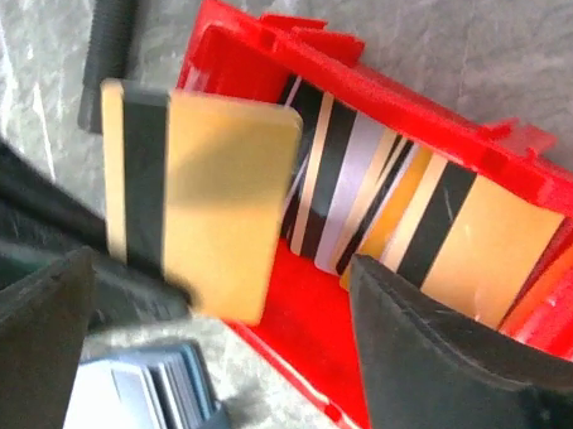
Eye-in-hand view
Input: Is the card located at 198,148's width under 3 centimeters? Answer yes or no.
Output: No
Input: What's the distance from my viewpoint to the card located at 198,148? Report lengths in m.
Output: 0.154 meters
